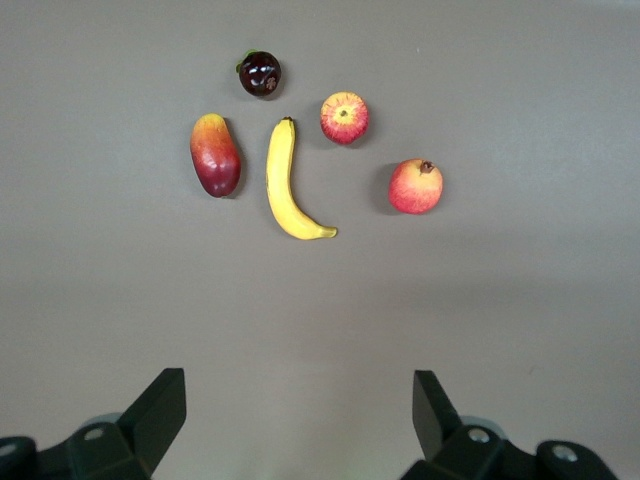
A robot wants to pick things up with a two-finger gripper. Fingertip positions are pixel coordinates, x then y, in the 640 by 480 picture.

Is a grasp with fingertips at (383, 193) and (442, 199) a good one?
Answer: Yes

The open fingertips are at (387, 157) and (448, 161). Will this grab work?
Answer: No

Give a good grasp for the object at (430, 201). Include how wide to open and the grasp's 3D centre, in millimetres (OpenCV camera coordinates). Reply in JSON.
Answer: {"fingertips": [[412, 217], [416, 154]], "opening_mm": 90, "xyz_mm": [132, -83, 559]}

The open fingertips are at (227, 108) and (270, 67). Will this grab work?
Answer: No

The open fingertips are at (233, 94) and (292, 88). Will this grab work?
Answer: Yes

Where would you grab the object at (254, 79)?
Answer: [[240, 93], [284, 59]]

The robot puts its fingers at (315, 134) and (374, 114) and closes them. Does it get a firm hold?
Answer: Yes

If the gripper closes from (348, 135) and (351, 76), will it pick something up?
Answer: No

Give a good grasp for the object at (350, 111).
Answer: [[314, 118], [374, 124]]

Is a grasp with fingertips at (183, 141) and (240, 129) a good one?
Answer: Yes

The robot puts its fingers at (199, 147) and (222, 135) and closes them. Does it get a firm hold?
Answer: No

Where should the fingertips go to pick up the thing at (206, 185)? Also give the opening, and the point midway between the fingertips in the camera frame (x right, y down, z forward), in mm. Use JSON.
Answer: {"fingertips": [[191, 168], [242, 146]], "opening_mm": 86, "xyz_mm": [-160, -131, 582]}

